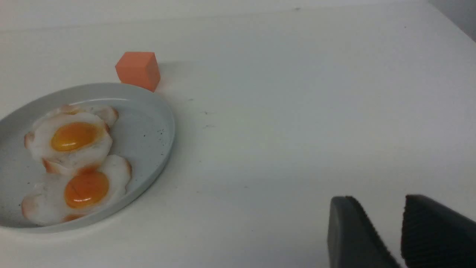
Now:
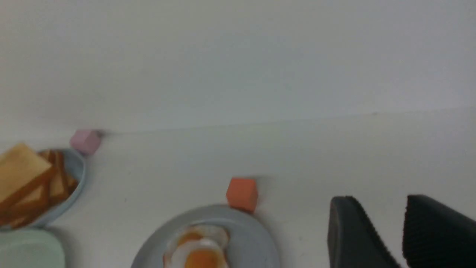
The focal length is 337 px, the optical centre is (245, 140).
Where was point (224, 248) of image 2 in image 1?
[109, 125]
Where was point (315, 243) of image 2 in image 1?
[224, 115]
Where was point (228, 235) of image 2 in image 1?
[116, 114]
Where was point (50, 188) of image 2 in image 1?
out of view
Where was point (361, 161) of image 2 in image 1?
[280, 47]
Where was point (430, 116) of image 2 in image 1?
[352, 13]
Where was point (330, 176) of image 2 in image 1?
[245, 61]
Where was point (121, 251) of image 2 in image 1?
out of view
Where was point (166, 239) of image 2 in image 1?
[32, 119]
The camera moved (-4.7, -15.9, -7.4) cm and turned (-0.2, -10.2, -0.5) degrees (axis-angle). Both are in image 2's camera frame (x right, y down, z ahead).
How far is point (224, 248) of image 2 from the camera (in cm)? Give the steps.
In image 1: (109, 125)
Lens distortion: small
Without the rotation = (109, 125) rotated by (0.2, 10.2, 0.5) degrees = (175, 124)
Disparity in y = 124 − 248 = -124 px
Pixels from centre = 124 − 140 = -16 px
Depth = (focal length × move down − pixels from centre × move ahead) ÷ disparity = (337 × (-15.9) − (-16) × (-7.4)) ÷ (-124) = (-5358.3 − 118.4) ÷ (-124) = -5476.7 ÷ (-124) = 44.2 cm
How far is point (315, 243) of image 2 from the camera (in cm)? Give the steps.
In image 1: (224, 115)
Lens distortion: small
Without the rotation = (224, 115) rotated by (0.2, 10.2, 0.5) degrees = (284, 114)
Disparity in y = 114 − 243 = -129 px
Pixels from centre = 114 − 140 = -26 px
Depth = (focal length × move down − pixels from centre × move ahead) ÷ disparity = (337 × (-15.9) − (-26) × (-7.4)) ÷ (-129) = (-5358.3 − 192.4) ÷ (-129) = -5550.7 ÷ (-129) = 43.0 cm
